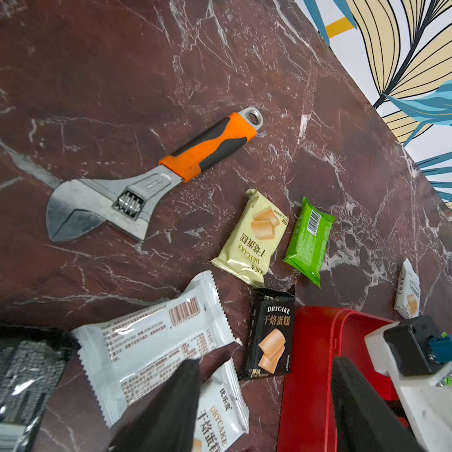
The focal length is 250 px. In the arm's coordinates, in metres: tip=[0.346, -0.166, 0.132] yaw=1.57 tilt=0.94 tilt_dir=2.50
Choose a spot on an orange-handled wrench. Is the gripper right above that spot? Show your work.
Orange-handled wrench: at (138, 187)
Going straight down, the gripper lands at: (169, 334)
Gap right in the image ≈ -0.028 m
Gap up in the image ≈ 0.094 m
Image right, in the arm's axes = (cos(yaw), sin(yaw)) = (cos(1.57), sin(1.57)) = (0.001, 1.000)
Image up, in the arm's axes = (-sin(yaw), cos(yaw)) = (-1.000, 0.001)
Move = gap right · image right + gap up · image up = -0.028 · (0.001, 1.000) + 0.094 · (-1.000, 0.001) = (-0.094, -0.028) m
Target = tip + move = (0.346, -0.166) + (-0.094, -0.028) = (0.252, -0.194) m
Length of the move = √((-0.094)² + (-0.028)²) = 0.098 m
Lined up (within 0.02 m)? 0.098 ≥ 0.02, so no
